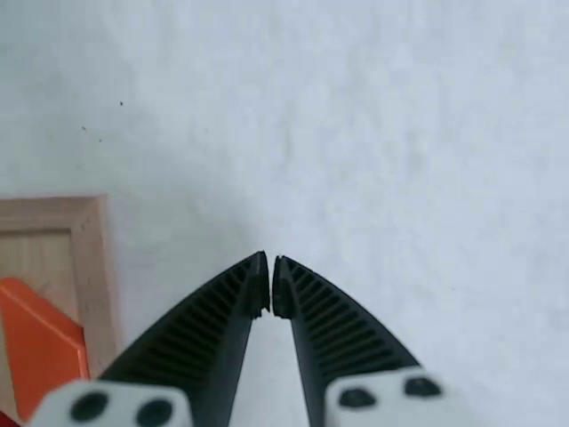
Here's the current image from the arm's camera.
distance camera the spot at (163, 269)
Give it in centimeters.
About 13.9 centimetres.
The spot at (28, 52) is how far from the camera? Give it in centimeters.
About 12.7 centimetres.
Camera-to-spot at (270, 125) range? Give it in centimeters.
About 13.4 centimetres.
i need the depth for the spot at (236, 50)
Give it in centimeters.
About 13.0 centimetres.
